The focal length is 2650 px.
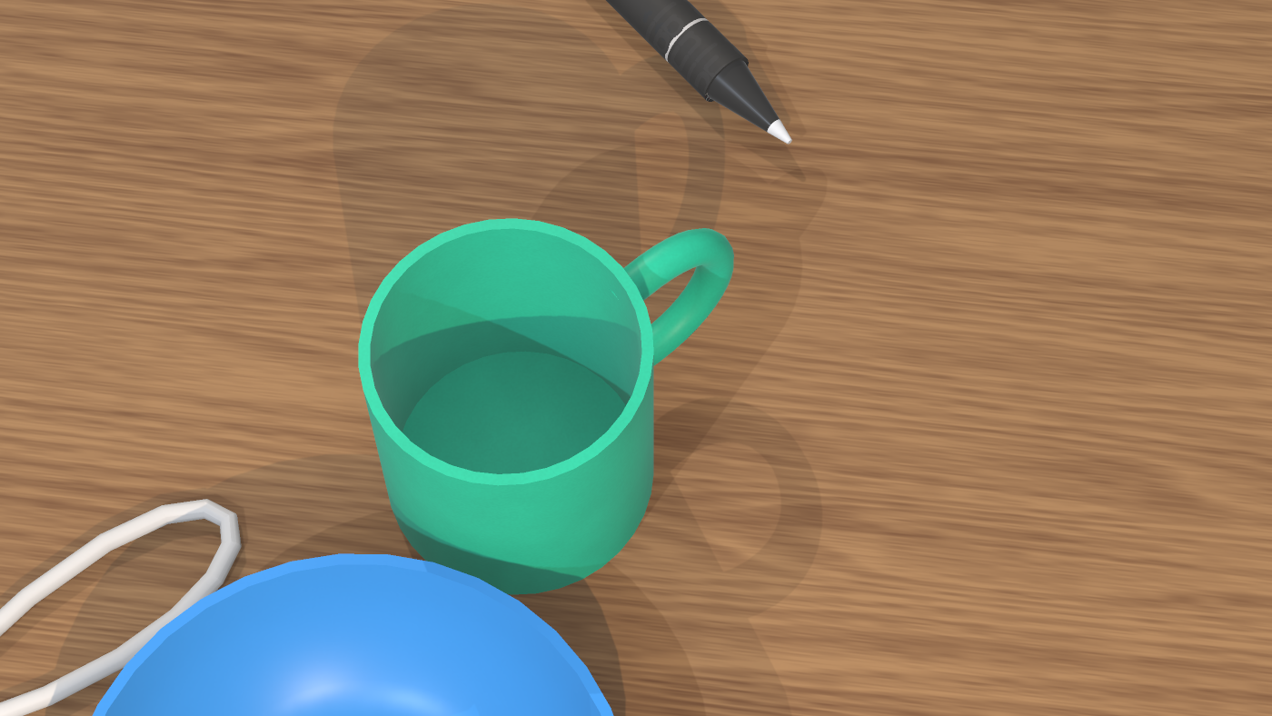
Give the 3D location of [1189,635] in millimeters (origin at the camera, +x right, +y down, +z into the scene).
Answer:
(150, 75, 718)

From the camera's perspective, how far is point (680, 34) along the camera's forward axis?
0.78 metres

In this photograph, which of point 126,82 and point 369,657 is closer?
point 369,657

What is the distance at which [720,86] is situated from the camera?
2.550 feet

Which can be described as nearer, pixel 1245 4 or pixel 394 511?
pixel 394 511

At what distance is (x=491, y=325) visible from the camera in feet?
2.41

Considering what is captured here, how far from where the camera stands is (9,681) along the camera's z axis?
2.344 feet

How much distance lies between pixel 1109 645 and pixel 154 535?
10.37 inches

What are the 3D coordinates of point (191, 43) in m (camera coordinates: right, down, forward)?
(-0.135, -0.095, 0.801)

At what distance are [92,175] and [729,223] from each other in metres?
0.19

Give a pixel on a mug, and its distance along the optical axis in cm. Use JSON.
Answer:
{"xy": [525, 392], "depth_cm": 74.6}

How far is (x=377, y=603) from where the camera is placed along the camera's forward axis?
69.6 cm

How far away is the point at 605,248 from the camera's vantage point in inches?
30.30

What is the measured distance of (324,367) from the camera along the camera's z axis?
754 mm

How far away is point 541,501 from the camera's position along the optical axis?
0.67m

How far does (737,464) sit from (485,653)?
3.73 inches

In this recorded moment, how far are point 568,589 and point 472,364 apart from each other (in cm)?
7.2

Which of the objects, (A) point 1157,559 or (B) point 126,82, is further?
(B) point 126,82
